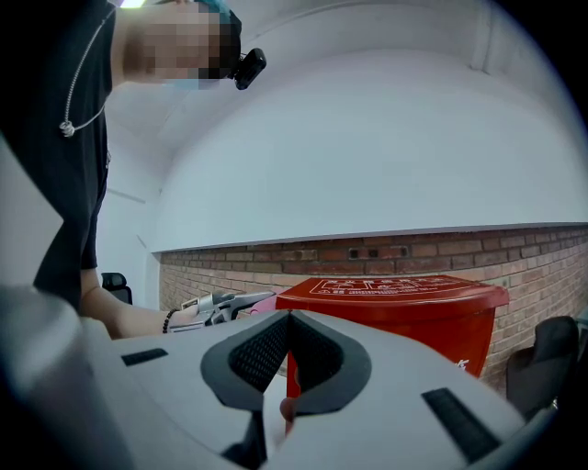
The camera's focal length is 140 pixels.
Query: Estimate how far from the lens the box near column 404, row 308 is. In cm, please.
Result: 13.3 centimetres
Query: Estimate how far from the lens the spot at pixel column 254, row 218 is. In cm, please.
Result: 59.0 centimetres
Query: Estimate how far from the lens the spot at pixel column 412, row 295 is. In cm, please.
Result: 15.1 centimetres
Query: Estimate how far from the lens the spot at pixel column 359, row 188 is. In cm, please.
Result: 42.6 centimetres
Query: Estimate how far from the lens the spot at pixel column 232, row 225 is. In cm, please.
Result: 64.1 centimetres
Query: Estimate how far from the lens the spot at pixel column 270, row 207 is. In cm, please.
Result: 56.3 centimetres
